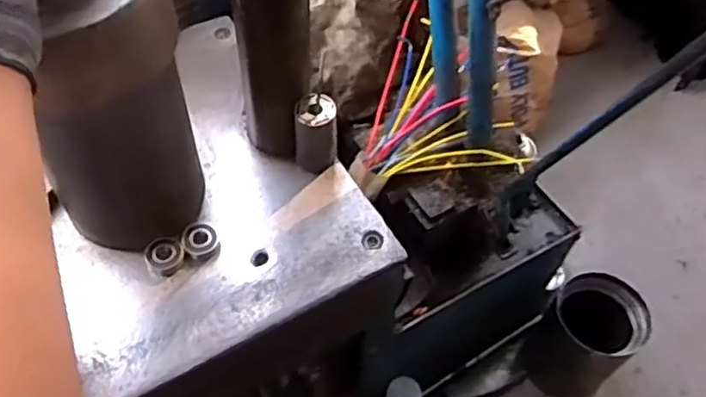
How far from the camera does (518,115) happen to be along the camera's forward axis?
3.937ft

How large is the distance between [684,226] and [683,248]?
40 millimetres

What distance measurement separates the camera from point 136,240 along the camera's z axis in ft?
1.89

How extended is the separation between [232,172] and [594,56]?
40.92 inches

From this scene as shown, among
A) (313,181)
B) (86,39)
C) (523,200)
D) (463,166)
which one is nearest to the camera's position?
(86,39)

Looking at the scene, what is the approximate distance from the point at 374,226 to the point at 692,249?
745 millimetres

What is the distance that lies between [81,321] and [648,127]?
1227 mm

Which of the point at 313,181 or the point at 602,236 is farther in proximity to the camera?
the point at 602,236

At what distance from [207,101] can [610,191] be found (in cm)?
75.8

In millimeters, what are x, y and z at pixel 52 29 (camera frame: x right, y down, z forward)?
(-180, -100, 386)

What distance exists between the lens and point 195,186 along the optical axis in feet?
2.02

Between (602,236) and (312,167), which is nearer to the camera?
(312,167)

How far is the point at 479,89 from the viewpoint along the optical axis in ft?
2.17

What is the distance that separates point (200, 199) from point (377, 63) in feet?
0.98

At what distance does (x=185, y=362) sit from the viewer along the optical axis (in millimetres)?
536

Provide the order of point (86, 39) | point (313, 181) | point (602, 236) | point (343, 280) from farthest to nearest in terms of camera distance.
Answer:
1. point (602, 236)
2. point (313, 181)
3. point (343, 280)
4. point (86, 39)

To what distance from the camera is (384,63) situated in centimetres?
80.6

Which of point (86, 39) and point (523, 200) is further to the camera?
point (523, 200)

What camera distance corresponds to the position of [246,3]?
530mm

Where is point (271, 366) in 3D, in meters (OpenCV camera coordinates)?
(-0.113, 0.229, 0.889)

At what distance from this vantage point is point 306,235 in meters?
0.61

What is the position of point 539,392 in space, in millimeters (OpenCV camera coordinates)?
(272, 288, 996)

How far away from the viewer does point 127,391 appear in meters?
0.52
